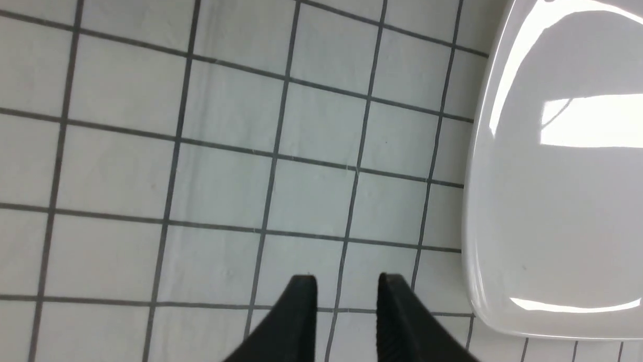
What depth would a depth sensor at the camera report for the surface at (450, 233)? About 28.8 cm.
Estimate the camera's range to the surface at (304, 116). About 25.0 cm.
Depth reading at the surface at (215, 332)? About 24.1 cm.
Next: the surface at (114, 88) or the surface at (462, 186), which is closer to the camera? The surface at (114, 88).
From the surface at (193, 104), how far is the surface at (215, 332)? About 11.4 cm.
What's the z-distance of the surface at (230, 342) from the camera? About 24.4 cm.
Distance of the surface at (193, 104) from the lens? About 22.9 cm.
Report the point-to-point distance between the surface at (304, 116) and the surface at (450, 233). About 11.6 cm.
